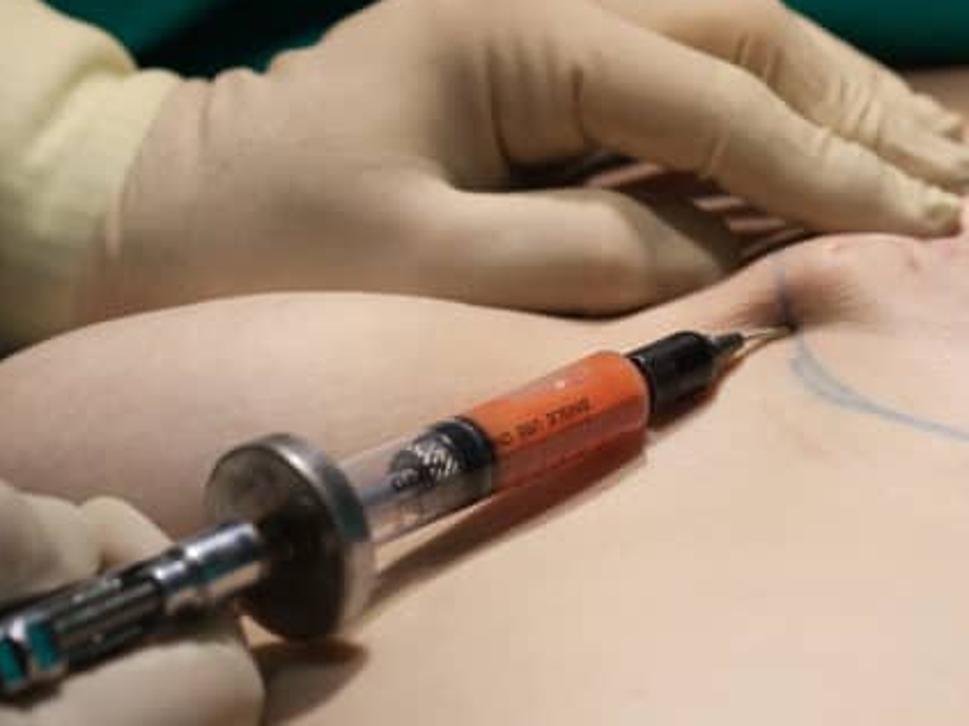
(1) Tell me the distance from the camera to the latex glove near (322, 148). Answer in cm. Round it.
Solution: 62cm
(2) Tell me the distance from the viewpoint to the syringe near (432, 474). Answer in cm. Round it.
Solution: 55cm
(3) Relative to the camera, is pixel (797, 320) farther off than pixel (795, 685)? (Y/N)
Solution: Y
(4) Which is further off, the transparent syringe barrel or pixel (462, 159)?
Solution: pixel (462, 159)
(5) Work out how far pixel (873, 545) is from the camera's viewpoint. Answer in cm. Round it.
Solution: 55cm
(6) Estimate, in the real 3D scene, the distance from the syringe near (432, 474) to pixel (795, 685). Answer in cm. Round it.
Solution: 8cm
